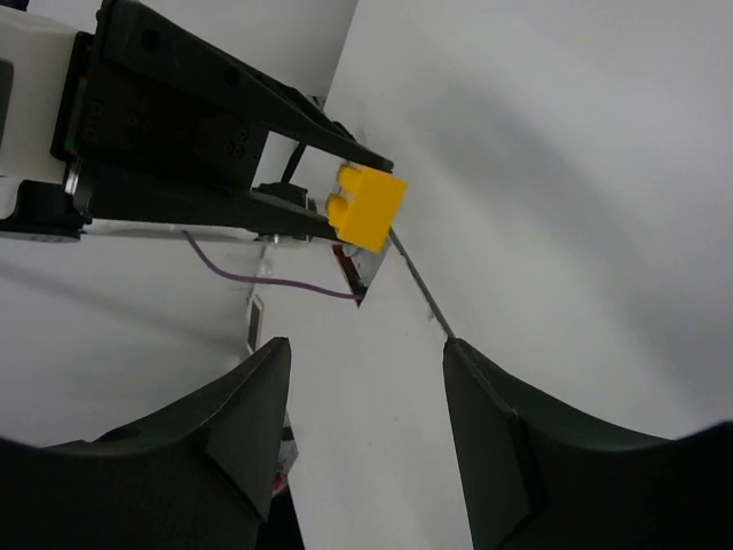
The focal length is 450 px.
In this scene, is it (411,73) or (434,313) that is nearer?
(434,313)

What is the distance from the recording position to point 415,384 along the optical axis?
0.558 metres

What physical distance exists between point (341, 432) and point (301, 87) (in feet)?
2.099

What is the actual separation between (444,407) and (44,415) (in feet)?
3.995

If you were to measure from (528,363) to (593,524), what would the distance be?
1.244 feet

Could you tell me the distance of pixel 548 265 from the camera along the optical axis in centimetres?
39.7

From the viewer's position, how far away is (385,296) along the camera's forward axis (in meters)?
0.619

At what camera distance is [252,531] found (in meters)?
0.099

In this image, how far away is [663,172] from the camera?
313 mm

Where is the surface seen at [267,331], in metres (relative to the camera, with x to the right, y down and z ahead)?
(-0.257, 0.122, 1.079)

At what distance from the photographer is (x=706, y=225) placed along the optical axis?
290 mm

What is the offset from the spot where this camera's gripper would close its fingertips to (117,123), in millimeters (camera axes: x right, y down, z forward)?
(-99, -84, 27)

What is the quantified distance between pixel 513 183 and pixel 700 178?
16.3cm

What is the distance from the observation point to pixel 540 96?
0.405 metres

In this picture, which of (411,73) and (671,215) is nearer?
(671,215)

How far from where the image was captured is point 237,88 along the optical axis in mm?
185

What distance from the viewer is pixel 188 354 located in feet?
4.064

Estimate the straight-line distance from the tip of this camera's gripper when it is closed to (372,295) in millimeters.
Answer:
499

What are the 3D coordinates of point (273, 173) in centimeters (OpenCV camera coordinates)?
(-22.2, -23.4, 98.2)

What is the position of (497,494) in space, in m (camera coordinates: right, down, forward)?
(0.024, 0.042, 0.087)

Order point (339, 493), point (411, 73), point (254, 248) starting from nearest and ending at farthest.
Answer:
1. point (411, 73)
2. point (339, 493)
3. point (254, 248)

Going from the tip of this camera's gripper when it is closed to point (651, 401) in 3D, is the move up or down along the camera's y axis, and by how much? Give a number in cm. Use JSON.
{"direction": "down", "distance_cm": 6.5}

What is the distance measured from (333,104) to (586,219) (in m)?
0.548

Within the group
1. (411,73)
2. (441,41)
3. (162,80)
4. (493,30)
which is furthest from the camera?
(411,73)

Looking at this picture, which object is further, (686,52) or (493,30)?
(493,30)

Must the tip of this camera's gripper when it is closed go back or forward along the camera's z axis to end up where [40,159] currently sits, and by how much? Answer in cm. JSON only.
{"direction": "forward", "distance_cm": 2.9}

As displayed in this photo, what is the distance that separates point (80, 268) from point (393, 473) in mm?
785
